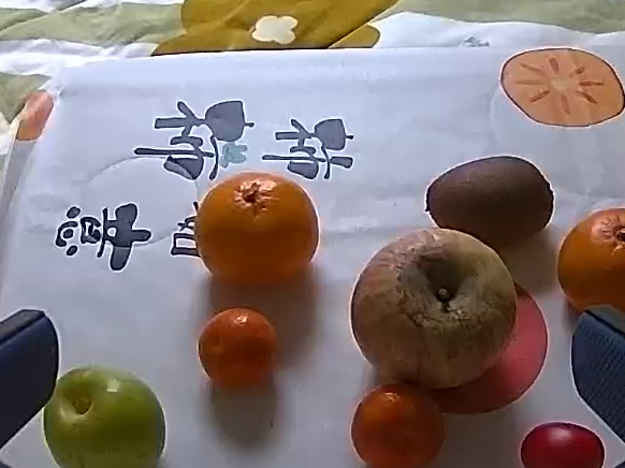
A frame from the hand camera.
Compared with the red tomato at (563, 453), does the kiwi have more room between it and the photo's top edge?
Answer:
no
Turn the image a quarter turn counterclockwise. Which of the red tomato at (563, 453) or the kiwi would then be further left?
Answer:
the kiwi
